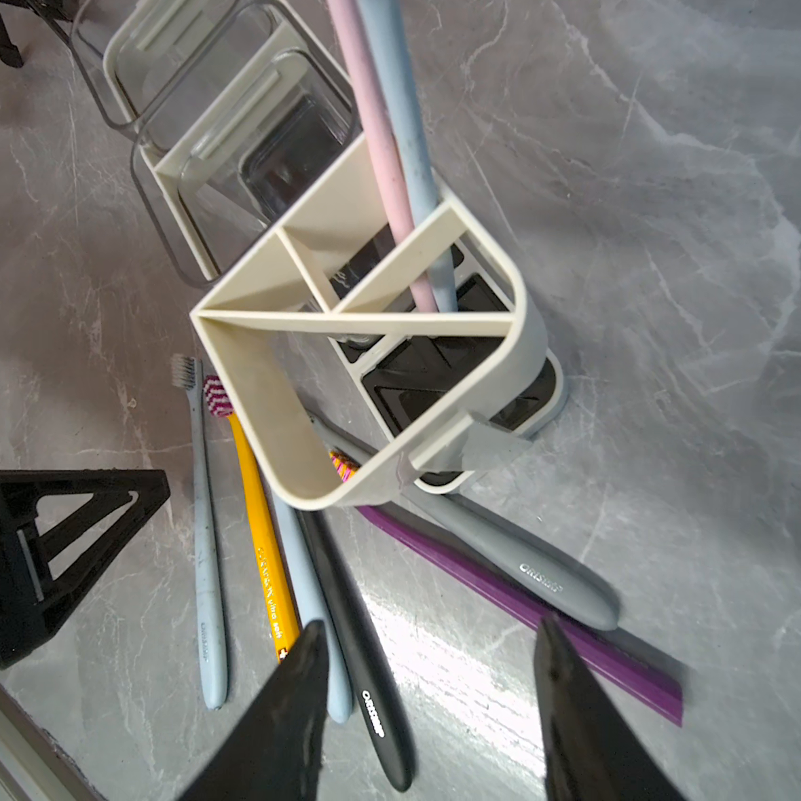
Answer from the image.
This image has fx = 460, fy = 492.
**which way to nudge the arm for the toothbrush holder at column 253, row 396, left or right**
left

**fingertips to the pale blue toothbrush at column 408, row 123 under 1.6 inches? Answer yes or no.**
no

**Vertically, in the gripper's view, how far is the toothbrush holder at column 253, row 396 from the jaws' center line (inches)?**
1.0 up

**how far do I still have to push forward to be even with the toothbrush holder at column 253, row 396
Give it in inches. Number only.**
2.1

